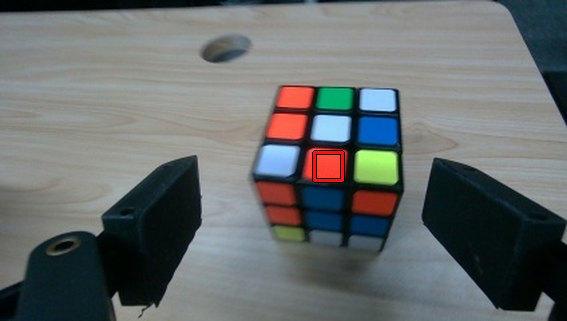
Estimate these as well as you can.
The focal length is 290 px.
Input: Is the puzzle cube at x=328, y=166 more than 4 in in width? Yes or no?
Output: No
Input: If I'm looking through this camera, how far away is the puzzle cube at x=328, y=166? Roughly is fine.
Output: 4 in
